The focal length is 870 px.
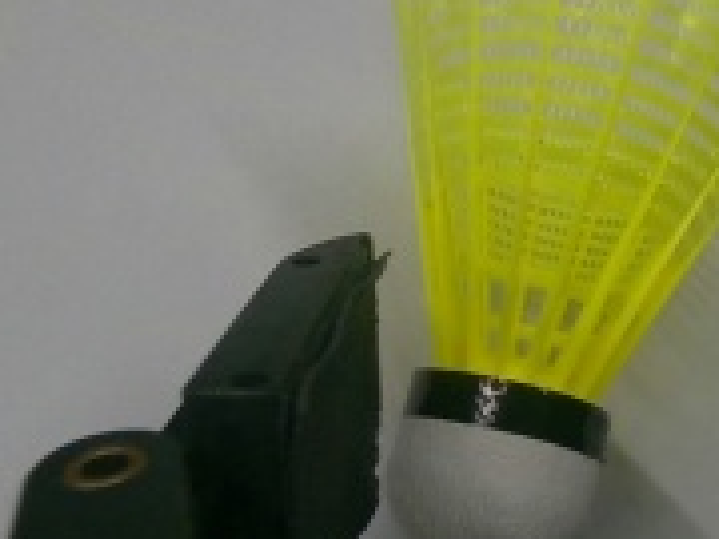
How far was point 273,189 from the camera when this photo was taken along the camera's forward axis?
157mm

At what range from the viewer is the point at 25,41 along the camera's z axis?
0.590ft

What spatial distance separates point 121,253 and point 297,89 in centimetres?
4.5

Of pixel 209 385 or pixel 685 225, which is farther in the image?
pixel 685 225

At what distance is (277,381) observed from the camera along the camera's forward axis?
2.68 inches

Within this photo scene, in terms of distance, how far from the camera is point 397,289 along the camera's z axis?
0.144 meters

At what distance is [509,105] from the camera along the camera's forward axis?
10.5 centimetres

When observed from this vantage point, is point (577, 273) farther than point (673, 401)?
No

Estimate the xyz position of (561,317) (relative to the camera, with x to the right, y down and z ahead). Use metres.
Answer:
(0.025, 0.006, 0.105)

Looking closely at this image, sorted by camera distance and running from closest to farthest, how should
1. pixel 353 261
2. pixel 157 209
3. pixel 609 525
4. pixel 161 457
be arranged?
pixel 161 457 → pixel 353 261 → pixel 609 525 → pixel 157 209

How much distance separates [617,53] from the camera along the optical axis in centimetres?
10.0

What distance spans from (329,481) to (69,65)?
0.410 ft

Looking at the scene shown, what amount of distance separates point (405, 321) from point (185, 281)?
0.036m

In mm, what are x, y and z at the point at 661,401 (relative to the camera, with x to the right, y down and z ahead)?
(47, 21, 130)

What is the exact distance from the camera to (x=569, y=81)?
0.335 feet

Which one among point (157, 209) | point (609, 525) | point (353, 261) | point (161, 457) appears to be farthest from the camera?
point (157, 209)

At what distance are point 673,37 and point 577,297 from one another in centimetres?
3.4

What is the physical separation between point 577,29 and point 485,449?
5.1 centimetres

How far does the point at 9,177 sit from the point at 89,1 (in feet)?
0.148

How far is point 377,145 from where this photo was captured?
16.1 cm

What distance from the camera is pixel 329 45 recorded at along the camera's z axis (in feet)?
0.576

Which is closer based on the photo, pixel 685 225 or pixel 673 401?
pixel 685 225

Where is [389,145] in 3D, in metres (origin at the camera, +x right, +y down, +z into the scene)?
(0.006, -0.023, 0.161)
